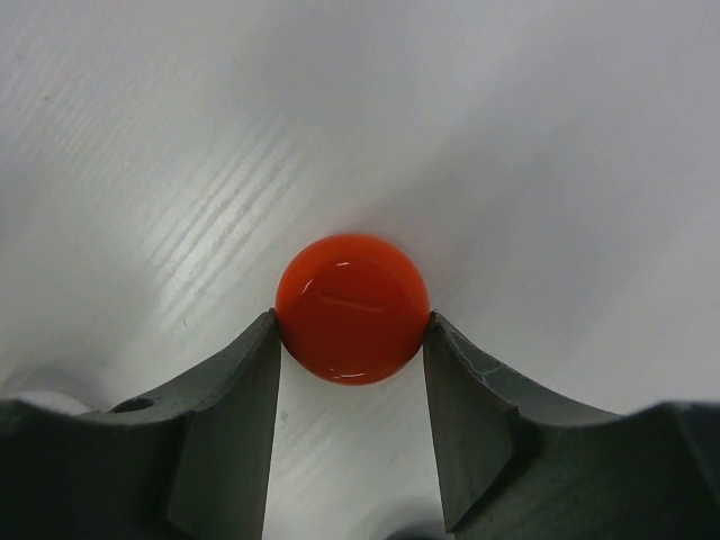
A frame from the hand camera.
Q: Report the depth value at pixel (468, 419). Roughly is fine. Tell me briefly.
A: I'd estimate 86 mm.
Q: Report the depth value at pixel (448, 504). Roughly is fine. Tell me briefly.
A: I'd estimate 105 mm.
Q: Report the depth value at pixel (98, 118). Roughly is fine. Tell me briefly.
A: I'd estimate 143 mm.
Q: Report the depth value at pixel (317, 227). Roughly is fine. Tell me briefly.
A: I'd estimate 149 mm.
